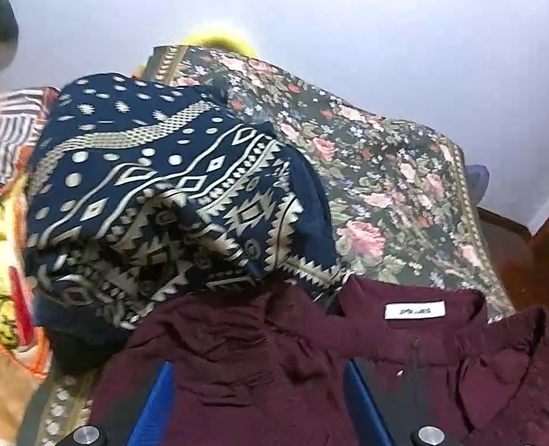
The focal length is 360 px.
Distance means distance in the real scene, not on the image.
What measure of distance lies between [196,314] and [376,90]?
144.5 cm

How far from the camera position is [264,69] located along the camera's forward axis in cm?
68.5

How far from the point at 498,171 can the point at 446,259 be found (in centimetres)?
156.5

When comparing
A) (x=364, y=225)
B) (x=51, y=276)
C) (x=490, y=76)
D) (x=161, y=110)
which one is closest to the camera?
(x=51, y=276)

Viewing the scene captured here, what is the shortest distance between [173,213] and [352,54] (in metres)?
1.368

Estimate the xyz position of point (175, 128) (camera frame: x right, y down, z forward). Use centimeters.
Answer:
(-7.6, -7.6, 26.6)

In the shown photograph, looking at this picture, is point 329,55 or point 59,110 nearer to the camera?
point 59,110

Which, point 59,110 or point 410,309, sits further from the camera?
point 410,309

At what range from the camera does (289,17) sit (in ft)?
3.949

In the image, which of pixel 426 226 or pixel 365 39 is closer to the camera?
pixel 426 226

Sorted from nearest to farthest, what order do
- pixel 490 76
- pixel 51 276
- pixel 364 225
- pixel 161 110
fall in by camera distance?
pixel 51 276
pixel 161 110
pixel 364 225
pixel 490 76

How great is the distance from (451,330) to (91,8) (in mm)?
1500

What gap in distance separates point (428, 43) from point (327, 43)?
1.424ft

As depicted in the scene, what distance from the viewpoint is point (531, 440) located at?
0.778ft

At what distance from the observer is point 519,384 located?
0.295 metres

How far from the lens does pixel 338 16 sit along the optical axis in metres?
1.203

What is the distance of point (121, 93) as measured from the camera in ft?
0.884

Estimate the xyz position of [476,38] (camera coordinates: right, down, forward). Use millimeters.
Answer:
(871, -839, 1227)

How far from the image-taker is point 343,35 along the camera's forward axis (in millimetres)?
1256

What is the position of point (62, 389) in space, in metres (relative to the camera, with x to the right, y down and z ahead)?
(-0.201, 0.150, 0.266)

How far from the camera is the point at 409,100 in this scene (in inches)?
57.19

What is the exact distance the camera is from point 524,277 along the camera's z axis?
5.410 ft

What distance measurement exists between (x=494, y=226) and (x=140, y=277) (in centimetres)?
225.5
